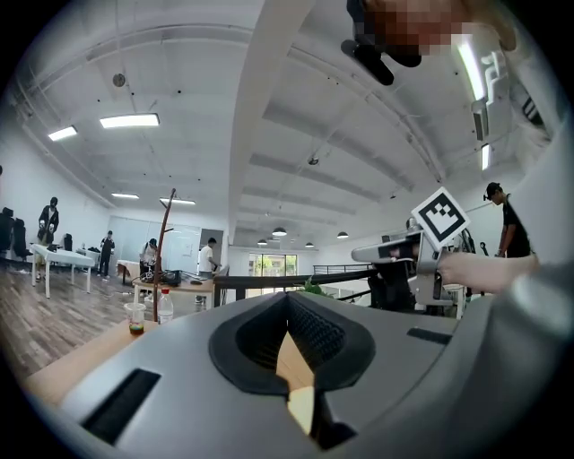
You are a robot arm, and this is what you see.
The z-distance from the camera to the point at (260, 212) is 604 centimeters.
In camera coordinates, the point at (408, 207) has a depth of 460 centimeters.
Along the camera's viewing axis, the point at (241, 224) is 660 centimeters out.
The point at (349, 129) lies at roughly 235 centimeters from the camera.
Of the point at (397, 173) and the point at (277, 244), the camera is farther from the point at (277, 244).
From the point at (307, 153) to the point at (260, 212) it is 352 centimeters.
